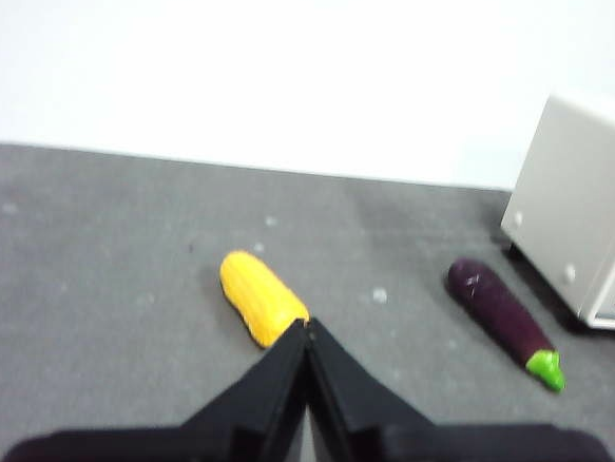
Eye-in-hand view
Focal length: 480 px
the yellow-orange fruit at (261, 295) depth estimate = 0.405 m.
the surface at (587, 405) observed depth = 0.395 m.
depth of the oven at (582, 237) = 0.469 m.
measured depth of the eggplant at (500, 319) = 0.447 m.
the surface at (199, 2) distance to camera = 0.659 m.
